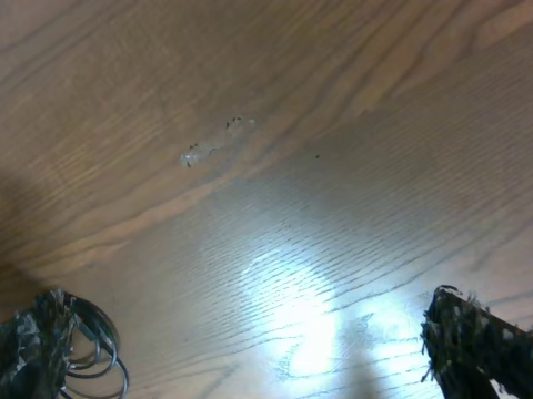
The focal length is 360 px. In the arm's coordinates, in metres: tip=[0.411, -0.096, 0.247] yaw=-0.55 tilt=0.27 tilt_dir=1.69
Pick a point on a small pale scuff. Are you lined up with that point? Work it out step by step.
Small pale scuff: pixel (213, 142)
Spot straight below the gripper: (286, 178)
Error right in the image: about -0.069 m
Error up in the image: about 0.033 m
Image right, in the arm's axes = (cos(yaw), sin(yaw)) = (cos(-0.55), sin(-0.55)) = (0.853, -0.523)
Image up, in the arm's axes = (-sin(yaw), cos(yaw)) = (0.523, 0.853)
Move = error right * image right + error up * image up = -0.069 * (0.853, -0.523) + 0.033 * (0.523, 0.853) = (-0.042, 0.064) m
Goal = tip + move = (0.411, -0.096) + (-0.042, 0.064) = (0.369, -0.032) m
Distance to move = sqrt((-0.042)^2 + 0.064^2) = 0.077 m
Lined up (within 0.02 m)? 0.077 >= 0.02, so no
